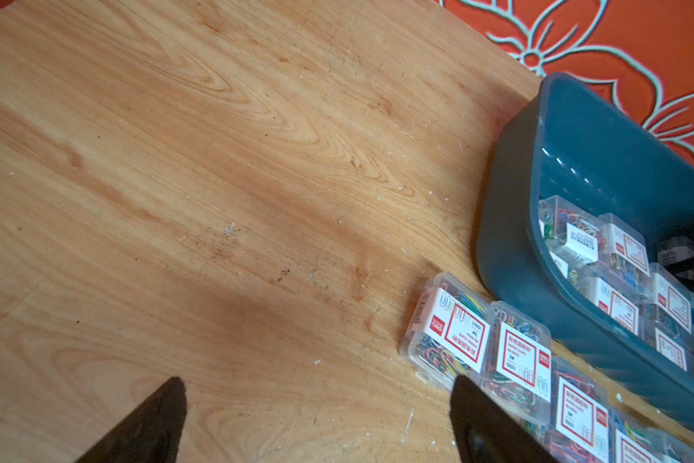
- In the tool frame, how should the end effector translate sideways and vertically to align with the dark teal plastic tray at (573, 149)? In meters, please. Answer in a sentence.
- The alignment correction needed for the dark teal plastic tray at (573, 149) in gripper coordinates is 0.302 m to the right and 0.026 m up.
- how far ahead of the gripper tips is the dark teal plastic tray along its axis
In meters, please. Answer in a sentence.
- The remaining forward travel before the fingers are even with the dark teal plastic tray is 0.269 m.
